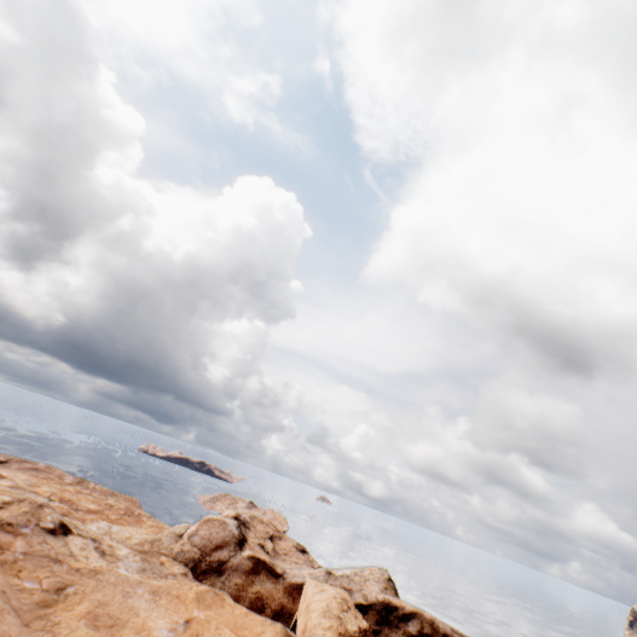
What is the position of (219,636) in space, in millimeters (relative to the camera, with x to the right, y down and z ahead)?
(-5870, 18656, 22340)

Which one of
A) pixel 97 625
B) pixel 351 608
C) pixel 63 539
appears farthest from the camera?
pixel 351 608

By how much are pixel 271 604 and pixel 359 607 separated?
8514 mm

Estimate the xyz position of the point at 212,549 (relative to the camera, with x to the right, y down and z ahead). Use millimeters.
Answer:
(-11175, 24108, 39672)

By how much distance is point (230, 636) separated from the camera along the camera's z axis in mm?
22749

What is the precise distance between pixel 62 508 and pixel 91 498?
6.30 m

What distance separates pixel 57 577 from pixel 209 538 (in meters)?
20.4

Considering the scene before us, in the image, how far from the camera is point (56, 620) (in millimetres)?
18259

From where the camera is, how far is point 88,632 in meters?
16.7

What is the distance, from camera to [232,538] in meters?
40.7

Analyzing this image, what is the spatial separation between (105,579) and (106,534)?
57.5 feet

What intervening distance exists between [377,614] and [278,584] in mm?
9841

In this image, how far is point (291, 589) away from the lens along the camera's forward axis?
122 ft

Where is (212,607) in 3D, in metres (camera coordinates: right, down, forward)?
(-7.14, 19.24, 25.33)

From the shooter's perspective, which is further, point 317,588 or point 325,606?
point 317,588

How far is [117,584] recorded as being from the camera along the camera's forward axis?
24327mm

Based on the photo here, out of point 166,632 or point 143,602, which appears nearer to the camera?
point 166,632

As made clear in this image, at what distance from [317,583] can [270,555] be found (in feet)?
41.4

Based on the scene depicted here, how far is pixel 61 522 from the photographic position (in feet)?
88.8

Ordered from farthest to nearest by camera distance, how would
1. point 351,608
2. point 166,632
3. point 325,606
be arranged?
point 351,608 → point 325,606 → point 166,632

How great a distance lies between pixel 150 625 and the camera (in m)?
21.3

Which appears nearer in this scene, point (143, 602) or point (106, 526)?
point (143, 602)

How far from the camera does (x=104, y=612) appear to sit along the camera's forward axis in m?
20.8
